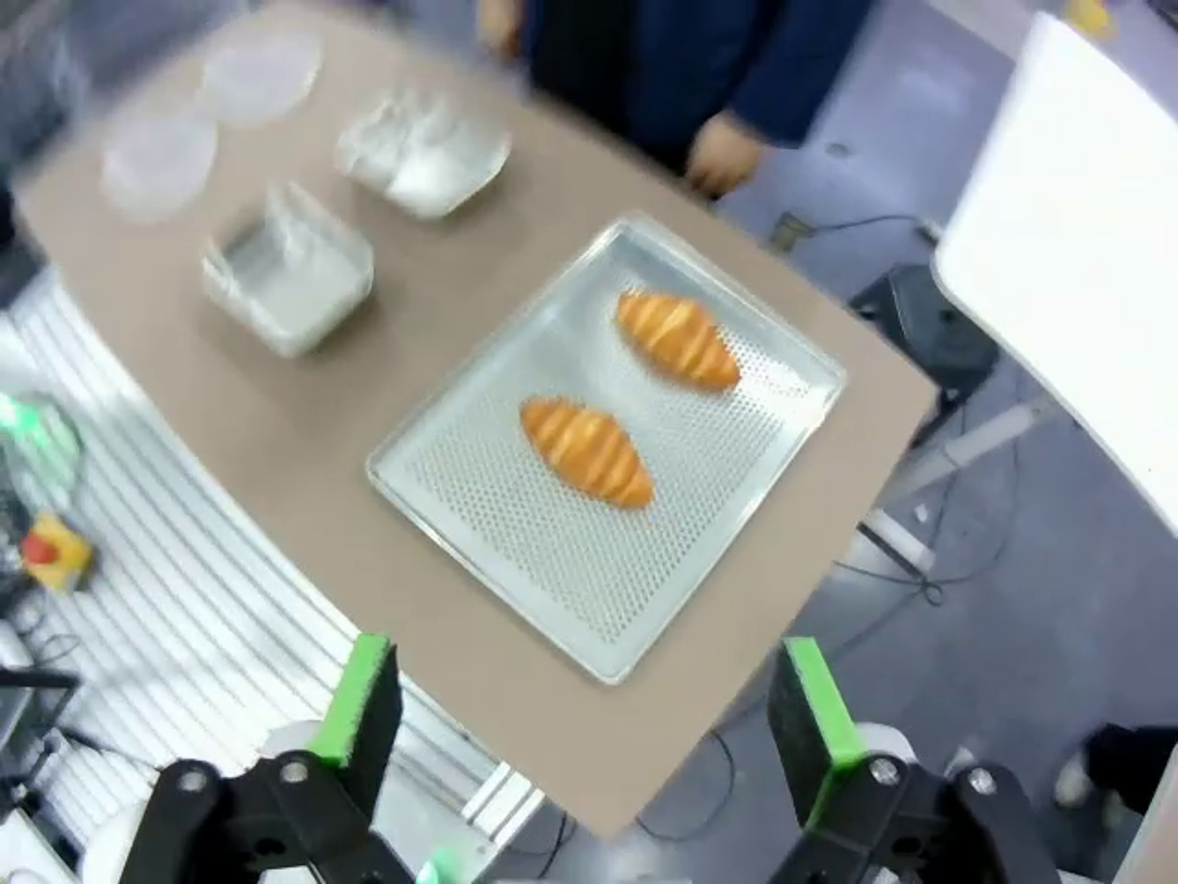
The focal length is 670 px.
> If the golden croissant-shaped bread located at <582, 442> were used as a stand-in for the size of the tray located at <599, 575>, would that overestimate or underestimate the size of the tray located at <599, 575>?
Underestimate
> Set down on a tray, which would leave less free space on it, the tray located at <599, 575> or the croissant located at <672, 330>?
The tray
